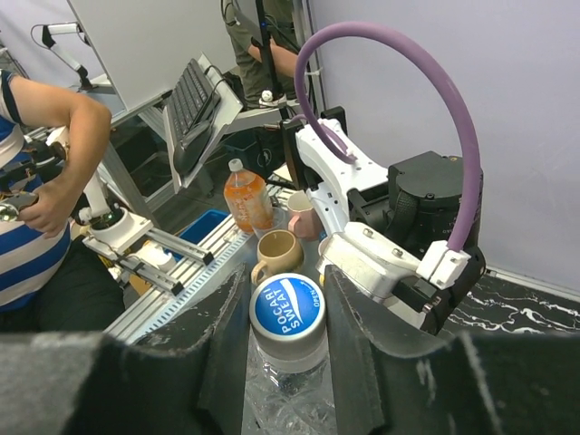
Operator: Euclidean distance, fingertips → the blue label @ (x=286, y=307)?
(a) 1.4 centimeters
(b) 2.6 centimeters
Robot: (b) 2.6 centimeters
